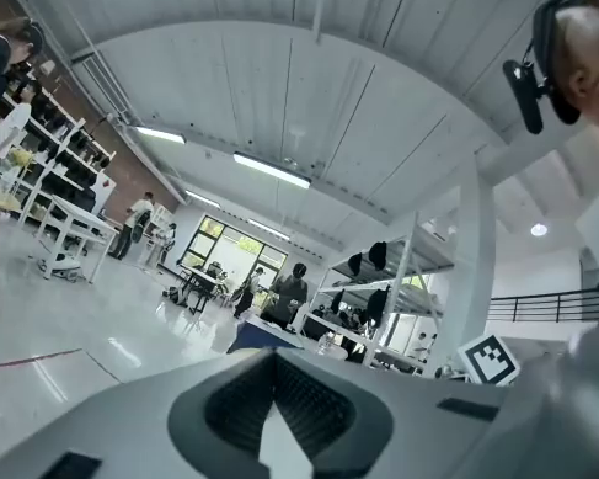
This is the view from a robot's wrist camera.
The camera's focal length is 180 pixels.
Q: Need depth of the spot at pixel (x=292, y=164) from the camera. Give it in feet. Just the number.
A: 7.7
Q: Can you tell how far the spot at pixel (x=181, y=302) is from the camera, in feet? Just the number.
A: 9.6
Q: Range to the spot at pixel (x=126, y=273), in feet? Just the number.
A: 8.6
